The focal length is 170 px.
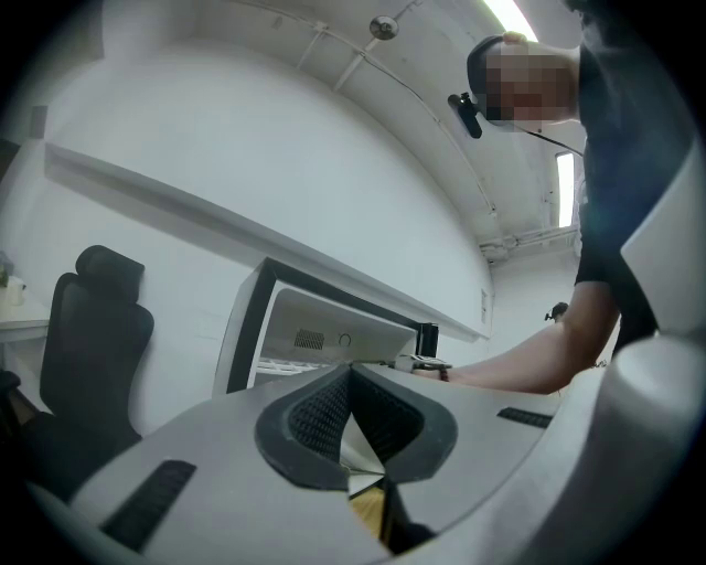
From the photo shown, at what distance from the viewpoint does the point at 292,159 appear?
0.771 m

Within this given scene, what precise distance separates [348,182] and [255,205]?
600 mm

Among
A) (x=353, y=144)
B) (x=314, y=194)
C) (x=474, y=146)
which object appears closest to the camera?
(x=314, y=194)

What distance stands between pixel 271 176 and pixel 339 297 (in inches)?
31.44

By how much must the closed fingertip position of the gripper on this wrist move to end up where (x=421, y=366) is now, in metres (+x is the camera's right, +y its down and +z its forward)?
(0.105, 0.084, 0.132)

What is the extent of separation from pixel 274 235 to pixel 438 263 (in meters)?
1.427

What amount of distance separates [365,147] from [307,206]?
858 mm

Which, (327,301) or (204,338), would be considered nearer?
(327,301)

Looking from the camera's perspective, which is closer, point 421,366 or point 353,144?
point 421,366

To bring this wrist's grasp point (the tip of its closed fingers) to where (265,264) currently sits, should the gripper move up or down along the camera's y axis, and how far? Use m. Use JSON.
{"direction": "up", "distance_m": 0.076}

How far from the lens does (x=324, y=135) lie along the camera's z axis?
36.00 inches

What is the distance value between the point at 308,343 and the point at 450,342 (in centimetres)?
173.1

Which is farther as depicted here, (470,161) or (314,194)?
(470,161)

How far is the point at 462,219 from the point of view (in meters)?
2.228

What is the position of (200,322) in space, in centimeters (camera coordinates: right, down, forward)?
(-63.6, 17.0, 54.4)

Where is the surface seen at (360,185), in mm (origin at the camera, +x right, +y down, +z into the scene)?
(54, -650, 1031)

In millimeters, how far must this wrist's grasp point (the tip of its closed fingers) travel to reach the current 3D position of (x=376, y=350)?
410

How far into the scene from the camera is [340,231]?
89.0 cm

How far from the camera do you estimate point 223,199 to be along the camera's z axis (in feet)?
1.841

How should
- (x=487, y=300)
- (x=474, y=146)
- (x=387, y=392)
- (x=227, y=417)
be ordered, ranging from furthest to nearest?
1. (x=487, y=300)
2. (x=474, y=146)
3. (x=387, y=392)
4. (x=227, y=417)

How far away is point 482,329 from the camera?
7.106ft

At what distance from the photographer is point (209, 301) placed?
581 mm

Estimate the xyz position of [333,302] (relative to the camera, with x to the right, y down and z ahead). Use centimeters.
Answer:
(-2.8, 3.2, 25.2)

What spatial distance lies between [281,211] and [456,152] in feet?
6.452

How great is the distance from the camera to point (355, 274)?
0.961 meters

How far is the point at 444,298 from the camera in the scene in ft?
4.855

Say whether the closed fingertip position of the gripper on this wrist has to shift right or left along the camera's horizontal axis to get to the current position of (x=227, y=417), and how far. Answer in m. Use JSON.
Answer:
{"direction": "left", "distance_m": 0.058}
